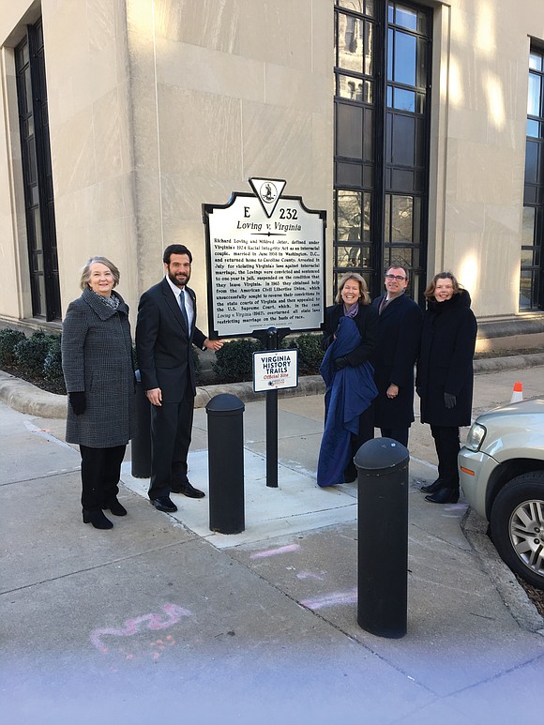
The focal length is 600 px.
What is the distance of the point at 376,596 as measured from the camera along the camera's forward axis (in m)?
2.97

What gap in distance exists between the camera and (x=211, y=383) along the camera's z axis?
882 centimetres

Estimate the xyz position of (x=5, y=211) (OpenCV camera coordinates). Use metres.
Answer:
(-6.72, -3.80, 15.05)

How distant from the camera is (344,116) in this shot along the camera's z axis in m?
11.0

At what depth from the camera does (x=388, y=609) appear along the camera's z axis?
9.73 ft

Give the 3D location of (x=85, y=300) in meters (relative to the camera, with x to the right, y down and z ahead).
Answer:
(-1.27, -0.42, 4.09)

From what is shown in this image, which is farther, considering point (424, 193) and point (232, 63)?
point (424, 193)

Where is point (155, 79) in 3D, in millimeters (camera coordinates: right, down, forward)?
(-1635, -3965, 8367)

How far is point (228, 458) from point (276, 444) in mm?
1035

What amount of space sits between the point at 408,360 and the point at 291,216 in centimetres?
175

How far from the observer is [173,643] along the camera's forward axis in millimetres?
2896

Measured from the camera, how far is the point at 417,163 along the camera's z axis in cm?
1233

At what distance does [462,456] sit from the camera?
4.13 meters

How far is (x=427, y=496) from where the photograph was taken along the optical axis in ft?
16.2

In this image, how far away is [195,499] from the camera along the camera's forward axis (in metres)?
4.82

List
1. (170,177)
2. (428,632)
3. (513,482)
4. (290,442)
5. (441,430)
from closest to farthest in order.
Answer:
(428,632)
(513,482)
(441,430)
(290,442)
(170,177)

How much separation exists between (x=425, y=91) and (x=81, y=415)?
35.7 feet

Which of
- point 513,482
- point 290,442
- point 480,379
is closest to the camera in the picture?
point 513,482

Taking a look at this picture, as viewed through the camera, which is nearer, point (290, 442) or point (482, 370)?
point (290, 442)

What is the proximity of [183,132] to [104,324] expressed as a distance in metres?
5.46

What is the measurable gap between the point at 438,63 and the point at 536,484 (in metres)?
10.8

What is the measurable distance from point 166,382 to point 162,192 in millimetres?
4914
